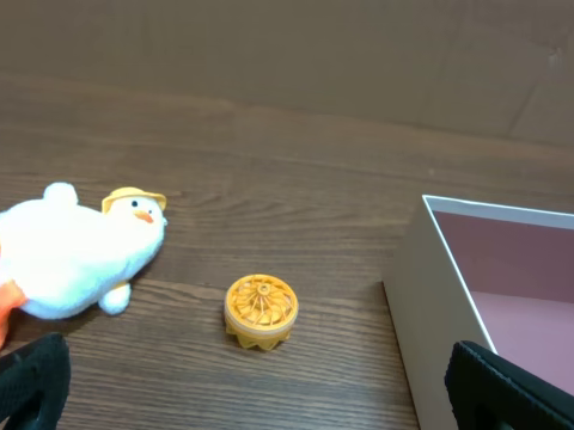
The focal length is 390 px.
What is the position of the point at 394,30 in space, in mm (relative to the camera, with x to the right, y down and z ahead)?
(143, -248, 530)

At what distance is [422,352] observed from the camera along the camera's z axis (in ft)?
0.815

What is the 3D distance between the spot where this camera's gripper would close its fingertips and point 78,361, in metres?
0.200

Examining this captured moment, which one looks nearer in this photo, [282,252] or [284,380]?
[284,380]

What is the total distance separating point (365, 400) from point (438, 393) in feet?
0.158

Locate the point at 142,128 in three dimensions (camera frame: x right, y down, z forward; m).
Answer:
(-0.184, -0.111, 0.485)

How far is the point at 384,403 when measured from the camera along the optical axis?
0.255 m

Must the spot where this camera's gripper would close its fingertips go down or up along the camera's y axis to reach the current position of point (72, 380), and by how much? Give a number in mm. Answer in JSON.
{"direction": "down", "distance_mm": 68}

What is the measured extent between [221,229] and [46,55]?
0.424m

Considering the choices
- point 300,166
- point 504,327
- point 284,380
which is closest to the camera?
point 284,380

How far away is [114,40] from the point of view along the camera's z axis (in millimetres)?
531

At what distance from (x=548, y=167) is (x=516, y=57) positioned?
0.531 ft

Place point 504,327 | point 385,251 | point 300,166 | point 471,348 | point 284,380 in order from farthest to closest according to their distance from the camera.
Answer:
point 300,166 > point 385,251 > point 504,327 > point 284,380 > point 471,348

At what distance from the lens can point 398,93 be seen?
0.585m

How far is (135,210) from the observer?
295 millimetres

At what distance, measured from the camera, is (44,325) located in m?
0.253

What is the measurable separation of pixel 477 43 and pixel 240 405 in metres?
0.547

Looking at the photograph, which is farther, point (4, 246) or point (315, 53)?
point (315, 53)

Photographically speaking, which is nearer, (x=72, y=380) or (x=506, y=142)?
(x=72, y=380)

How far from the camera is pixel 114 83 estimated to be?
570 mm

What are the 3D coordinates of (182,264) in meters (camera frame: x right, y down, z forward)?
(-0.087, 0.041, 0.318)

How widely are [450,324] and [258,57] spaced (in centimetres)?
45.5

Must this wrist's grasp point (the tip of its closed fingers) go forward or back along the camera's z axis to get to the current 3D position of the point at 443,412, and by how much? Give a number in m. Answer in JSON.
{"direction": "forward", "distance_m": 0.123}

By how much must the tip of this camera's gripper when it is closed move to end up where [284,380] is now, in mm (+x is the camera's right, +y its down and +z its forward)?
(5, 75, 160)

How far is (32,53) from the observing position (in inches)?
21.24

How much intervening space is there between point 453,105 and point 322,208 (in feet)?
1.062

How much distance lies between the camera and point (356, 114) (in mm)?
604
